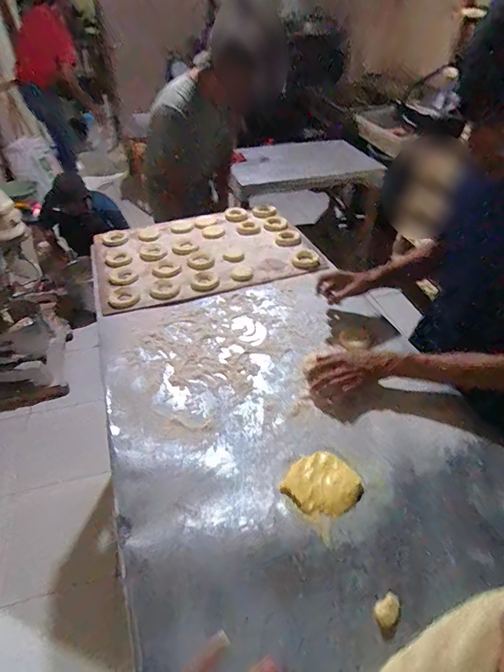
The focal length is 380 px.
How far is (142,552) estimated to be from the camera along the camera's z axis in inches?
20.70

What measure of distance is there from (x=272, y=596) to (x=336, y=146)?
2.426m

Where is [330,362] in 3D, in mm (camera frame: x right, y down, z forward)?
(154, 52, 749)

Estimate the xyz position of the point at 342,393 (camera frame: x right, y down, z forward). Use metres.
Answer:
(0.168, 0.108, 0.711)

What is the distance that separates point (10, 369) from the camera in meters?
1.790

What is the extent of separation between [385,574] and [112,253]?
994 mm

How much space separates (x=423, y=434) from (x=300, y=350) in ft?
0.930

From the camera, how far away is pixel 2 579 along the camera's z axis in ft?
4.937

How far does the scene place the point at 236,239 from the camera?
1.186 metres

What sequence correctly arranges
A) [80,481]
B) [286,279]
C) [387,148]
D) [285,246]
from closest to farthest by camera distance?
[286,279] → [285,246] → [80,481] → [387,148]

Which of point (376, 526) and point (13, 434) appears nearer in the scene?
point (376, 526)

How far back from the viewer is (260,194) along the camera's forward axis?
2244 millimetres

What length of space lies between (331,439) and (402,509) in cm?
14.7

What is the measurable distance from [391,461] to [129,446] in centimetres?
43.6

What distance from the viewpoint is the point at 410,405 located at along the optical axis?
27.38 inches

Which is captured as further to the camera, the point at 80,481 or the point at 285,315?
the point at 80,481

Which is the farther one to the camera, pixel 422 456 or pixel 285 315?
pixel 285 315

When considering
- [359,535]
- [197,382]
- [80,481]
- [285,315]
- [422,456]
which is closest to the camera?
[359,535]

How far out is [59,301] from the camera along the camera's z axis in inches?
87.28

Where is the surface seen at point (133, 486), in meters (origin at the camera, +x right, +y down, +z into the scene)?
(-0.186, 0.236, 0.600)

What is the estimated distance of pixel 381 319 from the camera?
2.966 feet

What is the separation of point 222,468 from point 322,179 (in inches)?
89.24

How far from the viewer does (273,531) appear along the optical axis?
54.4 centimetres
